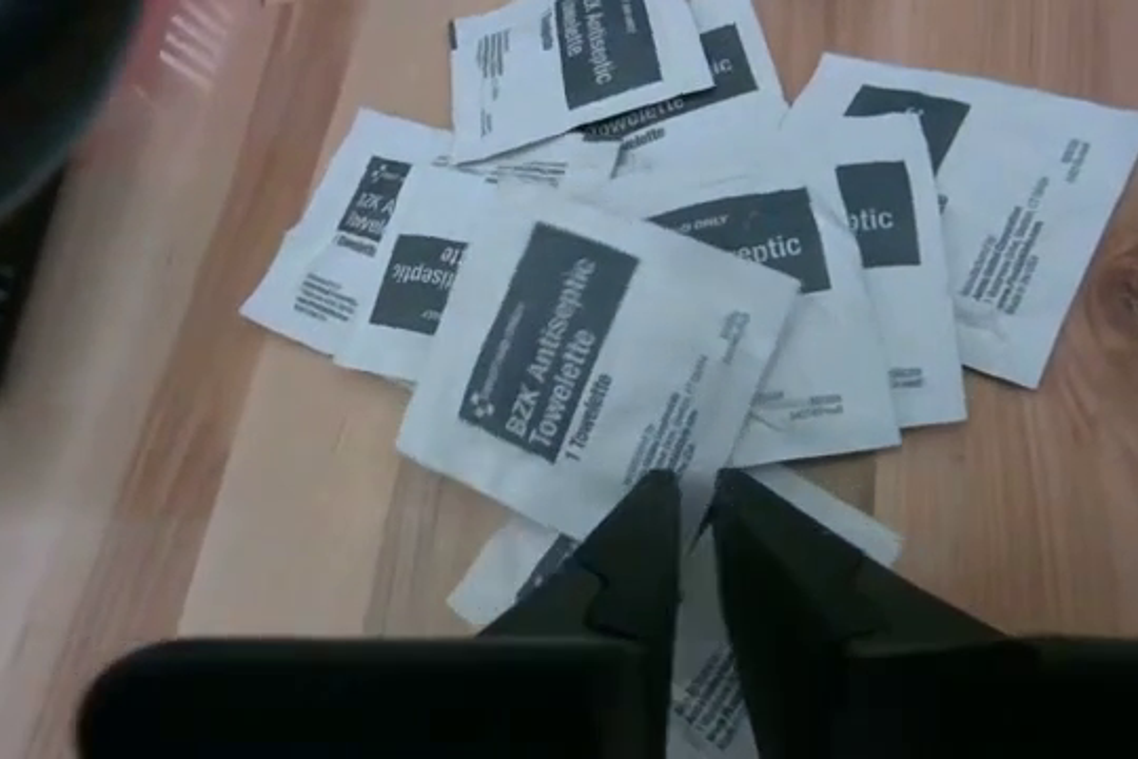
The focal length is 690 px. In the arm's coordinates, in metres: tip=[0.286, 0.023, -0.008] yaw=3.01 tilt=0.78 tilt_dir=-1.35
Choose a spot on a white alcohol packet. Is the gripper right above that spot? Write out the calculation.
White alcohol packet: at (1033, 148)
Where the gripper would land: (705, 509)
Gap right in the image ~ 0.060 m
Gap up in the image ~ 0.057 m
Image right, in the arm's axes = (cos(yaw), sin(yaw)) = (cos(3.01), sin(3.01)) = (-0.991, 0.131)
Image up, in the arm's axes = (-sin(yaw), cos(yaw)) = (-0.131, -0.991)
Move = gap right * image right + gap up * image up = 0.060 * (-0.991, 0.131) + 0.057 * (-0.131, -0.991) = (-0.067, -0.049) m
Target = tip + move = (0.286, 0.023) + (-0.067, -0.049) = (0.219, -0.026) m
Length of the move = sqrt((-0.067)**2 + (-0.049)**2) = 0.083 m
Lined up (within 0.02 m)? 0.083 >= 0.02, so no
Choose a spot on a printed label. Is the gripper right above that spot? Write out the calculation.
Printed label: at (574, 273)
Where the gripper would land: (705, 509)
Gap right in the image ~ -0.021 m
Gap up in the image ~ 0.044 m
Image right, in the arm's axes = (cos(yaw), sin(yaw)) = (cos(3.01), sin(3.01)) = (-0.991, 0.131)
Image up, in the arm's axes = (-sin(yaw), cos(yaw)) = (-0.131, -0.991)
Move = gap right * image right + gap up * image up = -0.021 * (-0.991, 0.131) + 0.044 * (-0.131, -0.991) = (0.015, -0.046) m
Target = tip + move = (0.286, 0.023) + (0.015, -0.046) = (0.301, -0.023) m
Length of the move = sqrt(0.015**2 + (-0.046)**2) = 0.048 m
Lined up (within 0.02 m)? 0.048 >= 0.02, so no
